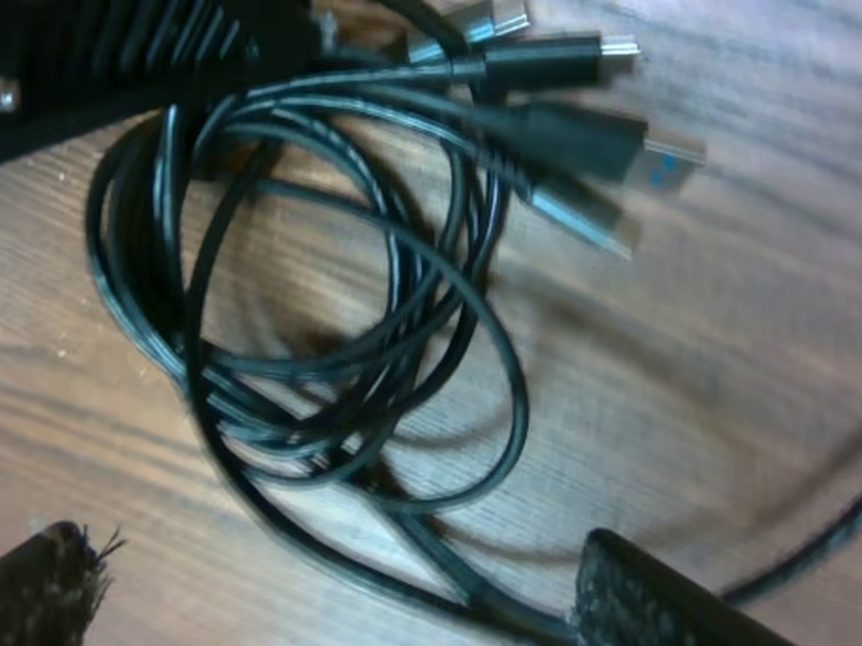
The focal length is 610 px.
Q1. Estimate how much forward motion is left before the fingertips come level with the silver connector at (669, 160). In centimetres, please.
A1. About 7 cm along the axis.

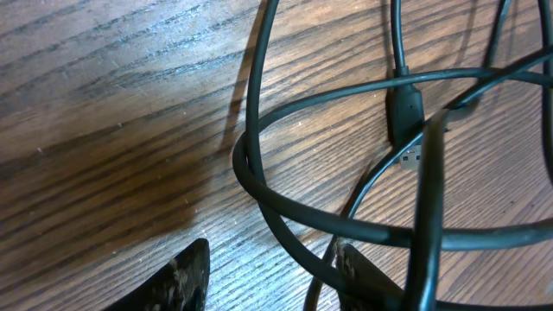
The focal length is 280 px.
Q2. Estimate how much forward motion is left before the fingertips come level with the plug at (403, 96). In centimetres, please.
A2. About 6 cm along the axis.

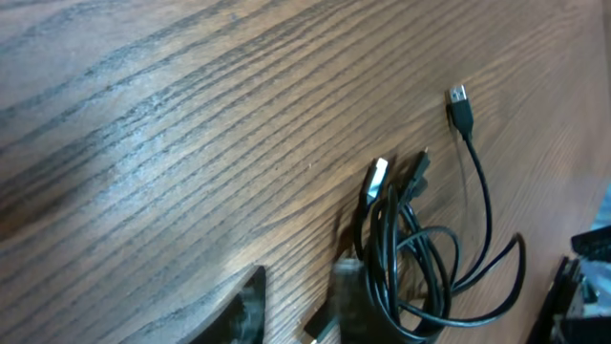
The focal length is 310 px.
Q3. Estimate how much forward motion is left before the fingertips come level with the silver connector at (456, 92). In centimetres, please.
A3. About 21 cm along the axis.

